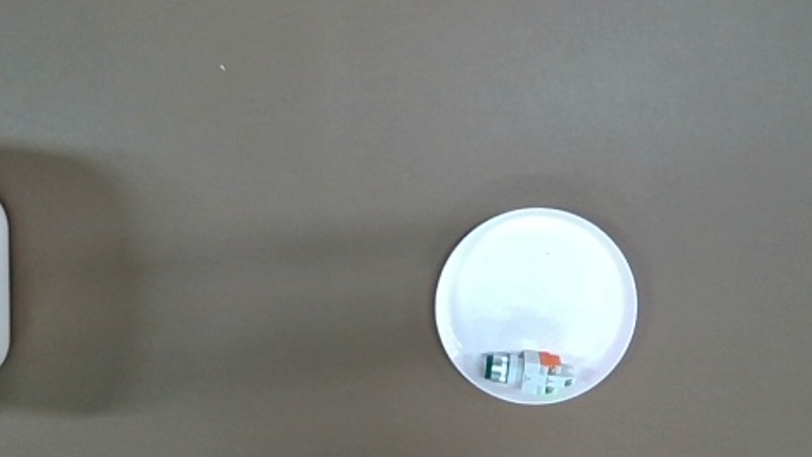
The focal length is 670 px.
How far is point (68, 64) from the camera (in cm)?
59.9
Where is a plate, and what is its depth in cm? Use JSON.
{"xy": [535, 279], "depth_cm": 62.5}
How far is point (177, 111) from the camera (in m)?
0.60
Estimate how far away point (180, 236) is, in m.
0.62
